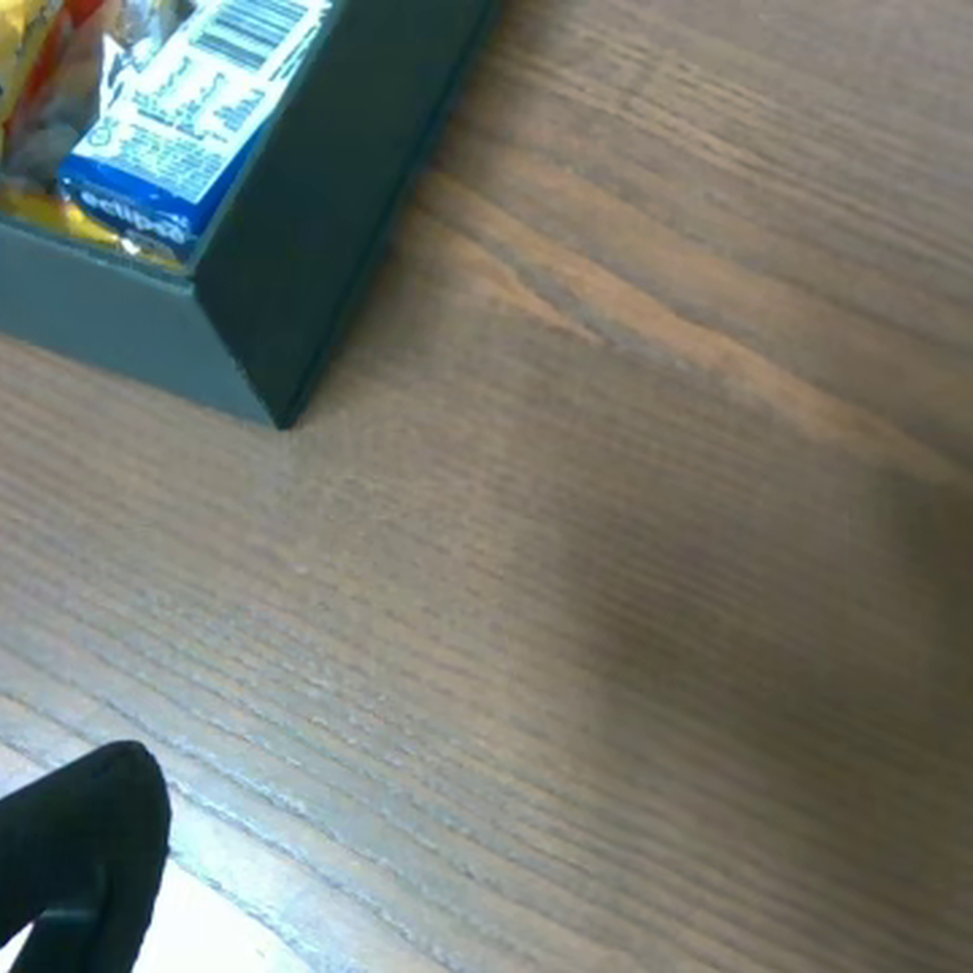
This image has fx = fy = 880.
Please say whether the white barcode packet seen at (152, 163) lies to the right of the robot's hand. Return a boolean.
false

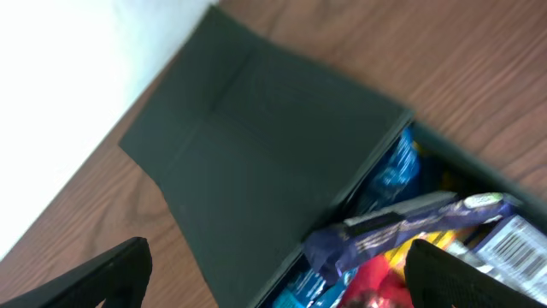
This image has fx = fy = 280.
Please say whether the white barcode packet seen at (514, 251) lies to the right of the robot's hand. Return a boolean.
true

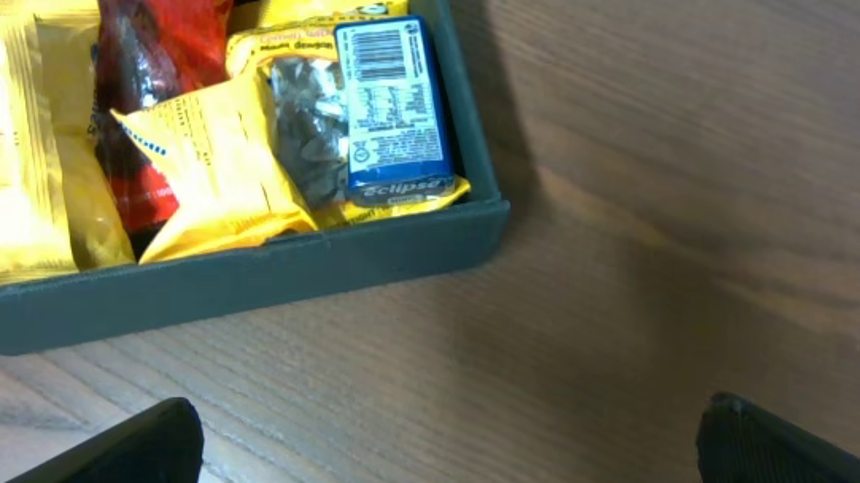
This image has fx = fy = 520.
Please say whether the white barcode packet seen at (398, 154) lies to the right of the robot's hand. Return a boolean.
false

